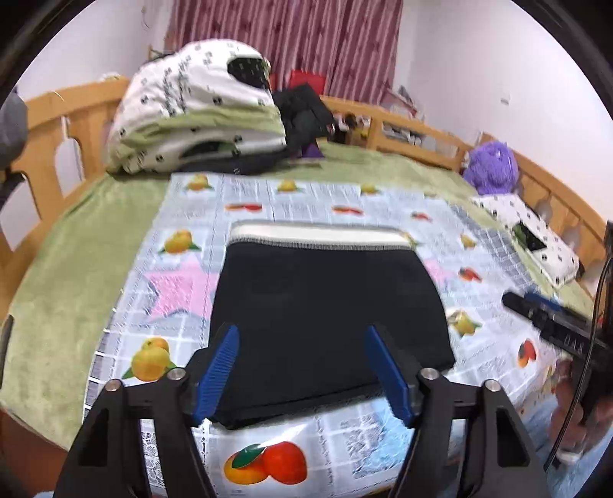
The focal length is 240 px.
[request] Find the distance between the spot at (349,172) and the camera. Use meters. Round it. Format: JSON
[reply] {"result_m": 0.81}
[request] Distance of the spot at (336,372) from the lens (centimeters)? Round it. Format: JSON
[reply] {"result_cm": 22}
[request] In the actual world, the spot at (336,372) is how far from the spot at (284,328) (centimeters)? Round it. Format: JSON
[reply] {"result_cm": 8}
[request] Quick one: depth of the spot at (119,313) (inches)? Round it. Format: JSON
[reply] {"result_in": 10}
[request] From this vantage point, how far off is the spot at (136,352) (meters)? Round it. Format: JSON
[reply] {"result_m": 0.23}
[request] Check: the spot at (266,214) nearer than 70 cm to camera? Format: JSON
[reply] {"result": true}
